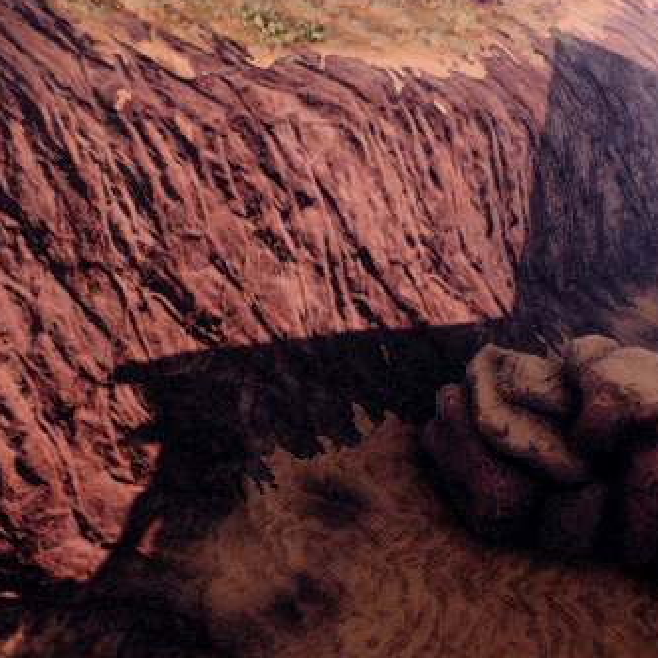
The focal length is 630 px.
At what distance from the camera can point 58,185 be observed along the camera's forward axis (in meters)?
7.78

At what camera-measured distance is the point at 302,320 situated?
30.2 ft

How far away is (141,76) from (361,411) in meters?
5.49

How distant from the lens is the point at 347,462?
858 cm

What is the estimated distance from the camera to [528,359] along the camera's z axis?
815cm

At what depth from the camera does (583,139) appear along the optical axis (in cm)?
1322

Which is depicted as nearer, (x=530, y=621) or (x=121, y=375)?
(x=530, y=621)

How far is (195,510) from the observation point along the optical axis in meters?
7.60

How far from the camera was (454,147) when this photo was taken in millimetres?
10599

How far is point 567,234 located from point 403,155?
15.4ft

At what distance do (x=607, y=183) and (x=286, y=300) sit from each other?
8.91 meters

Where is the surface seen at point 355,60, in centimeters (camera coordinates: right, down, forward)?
(51, -447, 1059)

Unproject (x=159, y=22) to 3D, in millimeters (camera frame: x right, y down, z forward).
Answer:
(-2437, -4585, 10024)

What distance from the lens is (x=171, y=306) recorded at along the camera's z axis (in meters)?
8.30

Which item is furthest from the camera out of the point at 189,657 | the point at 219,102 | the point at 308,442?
the point at 219,102

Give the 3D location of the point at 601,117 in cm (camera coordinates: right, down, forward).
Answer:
(650, -503, 1419)

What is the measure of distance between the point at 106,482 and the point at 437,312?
208 inches

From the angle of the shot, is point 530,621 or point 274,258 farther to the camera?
point 274,258

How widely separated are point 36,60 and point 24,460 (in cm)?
471

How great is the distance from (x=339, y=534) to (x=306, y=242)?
4.06 meters

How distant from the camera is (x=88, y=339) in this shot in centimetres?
771

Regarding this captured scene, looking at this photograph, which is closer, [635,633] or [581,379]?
[635,633]

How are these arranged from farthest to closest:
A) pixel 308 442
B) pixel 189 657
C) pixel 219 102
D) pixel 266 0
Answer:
1. pixel 266 0
2. pixel 219 102
3. pixel 308 442
4. pixel 189 657
